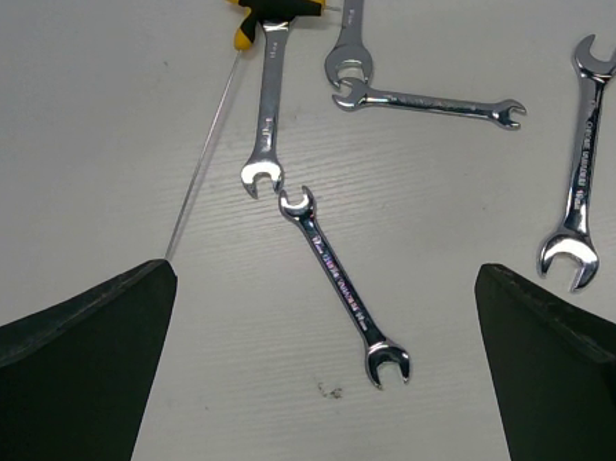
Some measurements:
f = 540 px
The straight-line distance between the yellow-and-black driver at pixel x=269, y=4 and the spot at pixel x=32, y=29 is 7.5in.
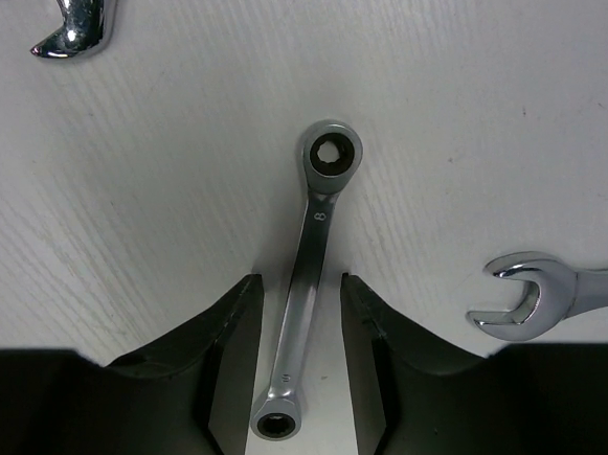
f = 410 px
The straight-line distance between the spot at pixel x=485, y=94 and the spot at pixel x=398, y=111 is 1.1in.
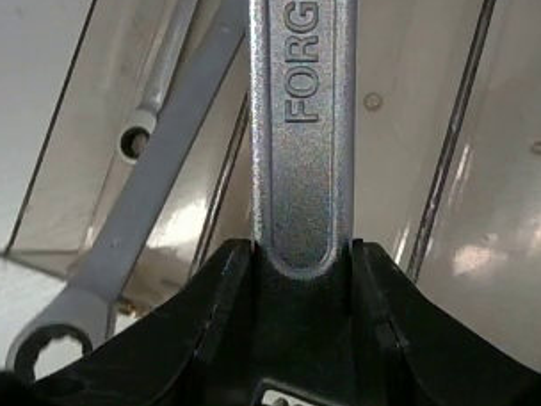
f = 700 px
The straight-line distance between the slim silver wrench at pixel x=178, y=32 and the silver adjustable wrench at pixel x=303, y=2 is 8.5in.
